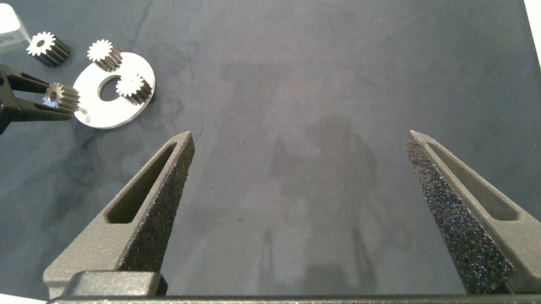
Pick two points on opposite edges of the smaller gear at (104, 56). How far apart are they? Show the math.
Real size ≈ 3.8 cm
Edge pixels: (97, 65), (113, 46)
Size in pixels = √((113 - 97)² + (65 - 46)²) = 25 px
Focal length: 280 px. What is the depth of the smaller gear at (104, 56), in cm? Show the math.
Depth = focal length × real size / size in pixels = 280 × 3.8 / 25 = 42.6 cm
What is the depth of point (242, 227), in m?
0.33
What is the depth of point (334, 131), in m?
0.35
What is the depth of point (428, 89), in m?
0.36
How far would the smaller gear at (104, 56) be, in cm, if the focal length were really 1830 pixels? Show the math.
Depth = focal length × real size / size in pixels = 1830 × 3.8 / 25 = 278.2 cm
